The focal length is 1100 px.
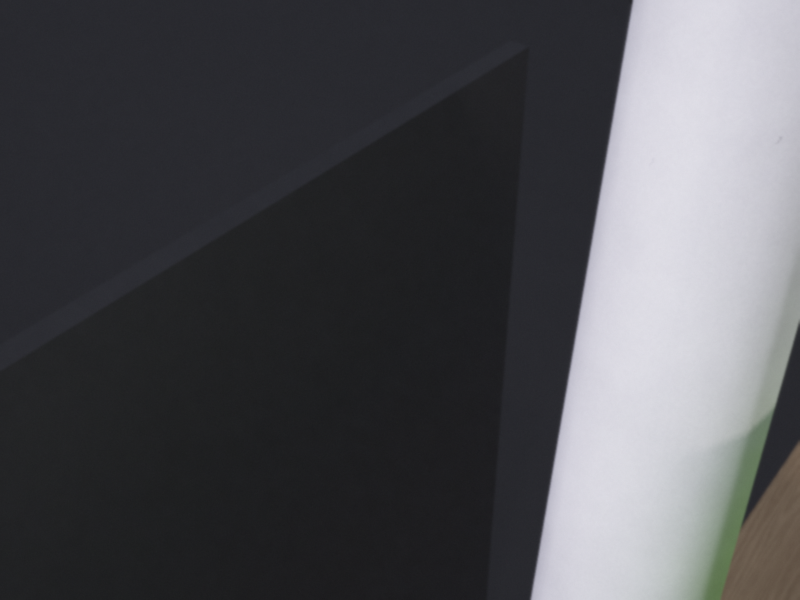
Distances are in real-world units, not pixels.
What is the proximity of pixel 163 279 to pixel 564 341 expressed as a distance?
1347 millimetres

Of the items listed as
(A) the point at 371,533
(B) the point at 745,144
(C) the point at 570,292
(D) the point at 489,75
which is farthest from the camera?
(C) the point at 570,292

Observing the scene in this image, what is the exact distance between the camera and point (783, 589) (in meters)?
0.761

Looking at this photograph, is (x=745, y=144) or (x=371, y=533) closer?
(x=745, y=144)

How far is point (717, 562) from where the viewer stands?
0.880ft

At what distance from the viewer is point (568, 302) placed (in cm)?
206.2

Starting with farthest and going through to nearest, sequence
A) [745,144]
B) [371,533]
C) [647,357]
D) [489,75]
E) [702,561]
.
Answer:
[371,533] > [489,75] > [702,561] > [647,357] > [745,144]

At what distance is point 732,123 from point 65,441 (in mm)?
559

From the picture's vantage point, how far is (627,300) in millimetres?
237

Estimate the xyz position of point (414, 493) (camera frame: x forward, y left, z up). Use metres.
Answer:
(1.130, -0.015, -0.199)

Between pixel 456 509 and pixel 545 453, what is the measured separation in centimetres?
53.1

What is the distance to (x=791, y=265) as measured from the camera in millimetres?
226

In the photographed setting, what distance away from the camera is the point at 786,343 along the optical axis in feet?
0.793

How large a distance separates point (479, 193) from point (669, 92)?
2.592 feet

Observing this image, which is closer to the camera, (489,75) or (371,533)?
(489,75)

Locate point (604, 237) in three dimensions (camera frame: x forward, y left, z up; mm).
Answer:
(241, -45, 14)

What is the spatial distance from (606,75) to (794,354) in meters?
1.146

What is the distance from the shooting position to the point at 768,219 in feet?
0.716

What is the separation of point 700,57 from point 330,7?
3.124 metres

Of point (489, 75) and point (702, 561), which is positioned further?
point (489, 75)

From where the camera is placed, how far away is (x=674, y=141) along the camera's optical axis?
217 millimetres

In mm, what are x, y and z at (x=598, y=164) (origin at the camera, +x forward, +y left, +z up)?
(2478, -448, 306)

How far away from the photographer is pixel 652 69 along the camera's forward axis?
0.217 metres
